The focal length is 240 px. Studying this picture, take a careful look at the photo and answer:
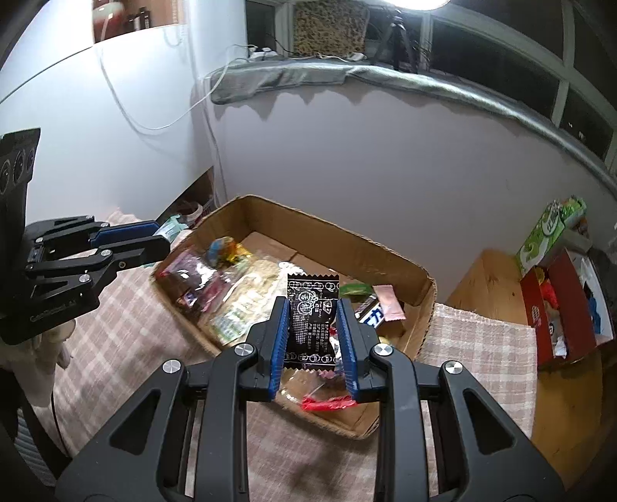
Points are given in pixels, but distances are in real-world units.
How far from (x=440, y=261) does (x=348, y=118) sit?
0.552 m

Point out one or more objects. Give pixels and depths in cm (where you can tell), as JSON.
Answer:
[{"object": "red box", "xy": [563, 309]}, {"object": "flat black printed sachet", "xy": [313, 309], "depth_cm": 11.8}]

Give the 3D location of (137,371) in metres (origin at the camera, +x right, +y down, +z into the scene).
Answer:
(-0.201, 0.149, 0.194)

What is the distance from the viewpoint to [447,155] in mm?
490

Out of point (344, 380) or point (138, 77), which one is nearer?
point (344, 380)

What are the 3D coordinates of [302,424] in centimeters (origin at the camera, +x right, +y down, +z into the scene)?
(-0.6, 16.7, 17.4)

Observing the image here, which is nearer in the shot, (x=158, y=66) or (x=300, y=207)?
(x=158, y=66)

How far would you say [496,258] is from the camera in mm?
602

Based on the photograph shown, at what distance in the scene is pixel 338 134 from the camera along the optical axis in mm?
561

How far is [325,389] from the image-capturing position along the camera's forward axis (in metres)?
0.171

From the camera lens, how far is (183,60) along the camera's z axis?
456 millimetres

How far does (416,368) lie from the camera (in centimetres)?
6.9

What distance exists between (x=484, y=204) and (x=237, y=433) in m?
0.730

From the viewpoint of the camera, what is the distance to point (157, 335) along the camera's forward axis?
0.230 m

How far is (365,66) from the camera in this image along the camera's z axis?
41.8 centimetres

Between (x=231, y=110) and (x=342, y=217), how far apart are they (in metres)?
0.479

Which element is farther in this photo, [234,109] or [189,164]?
[189,164]

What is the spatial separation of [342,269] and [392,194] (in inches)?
17.08
